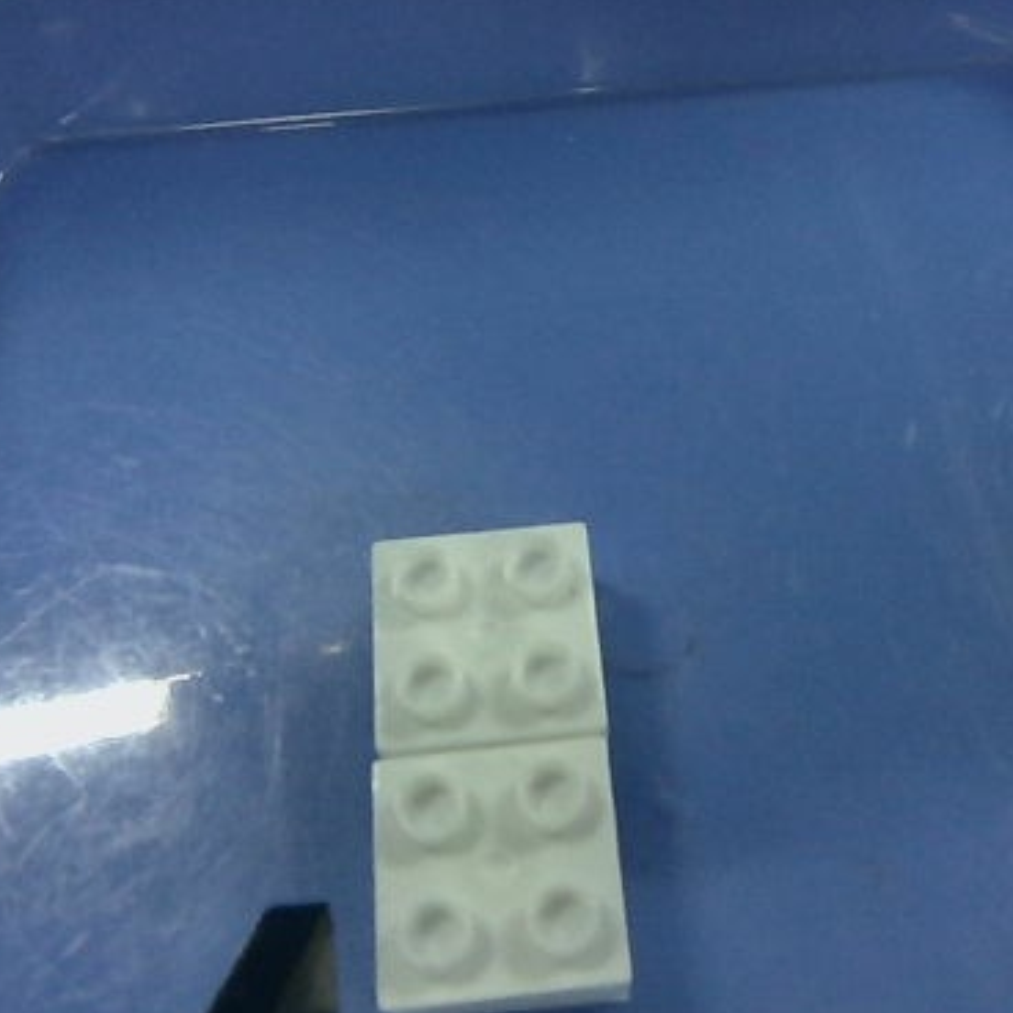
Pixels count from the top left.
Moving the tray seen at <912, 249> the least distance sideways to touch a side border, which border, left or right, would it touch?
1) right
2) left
1
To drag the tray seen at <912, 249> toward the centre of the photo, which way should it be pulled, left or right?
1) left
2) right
1
